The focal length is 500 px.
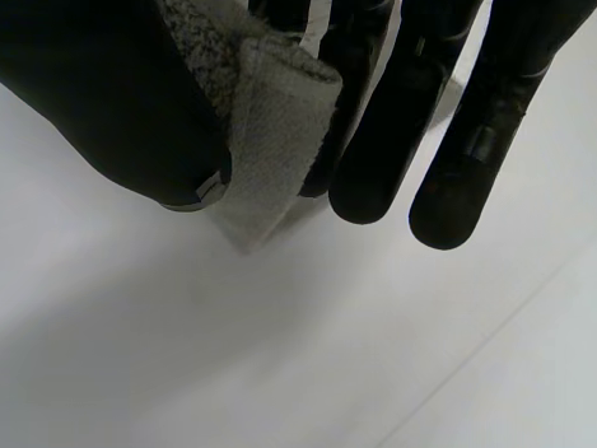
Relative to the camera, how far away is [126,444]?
0.771 ft

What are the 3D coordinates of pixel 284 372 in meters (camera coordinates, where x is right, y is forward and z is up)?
(-0.008, 0.275, -0.082)

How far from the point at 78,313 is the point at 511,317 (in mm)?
281

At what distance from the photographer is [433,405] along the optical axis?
310mm

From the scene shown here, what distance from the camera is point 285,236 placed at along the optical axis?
0.948ft

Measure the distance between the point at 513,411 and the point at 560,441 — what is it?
0.047m

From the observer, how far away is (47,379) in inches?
8.93

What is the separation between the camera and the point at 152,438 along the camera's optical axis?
0.240 metres

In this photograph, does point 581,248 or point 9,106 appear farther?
point 581,248

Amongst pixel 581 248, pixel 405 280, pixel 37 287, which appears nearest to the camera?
pixel 37 287

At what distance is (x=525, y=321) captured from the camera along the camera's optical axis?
14.10 inches

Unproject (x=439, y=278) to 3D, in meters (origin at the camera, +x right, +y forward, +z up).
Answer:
(0.093, 0.332, -0.036)

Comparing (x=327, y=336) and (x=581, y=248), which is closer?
(x=327, y=336)

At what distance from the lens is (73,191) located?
0.247m

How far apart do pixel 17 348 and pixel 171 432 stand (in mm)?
83

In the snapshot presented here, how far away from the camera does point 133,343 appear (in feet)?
0.805

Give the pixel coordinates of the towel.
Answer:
(269,124)

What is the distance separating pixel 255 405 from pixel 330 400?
45 millimetres
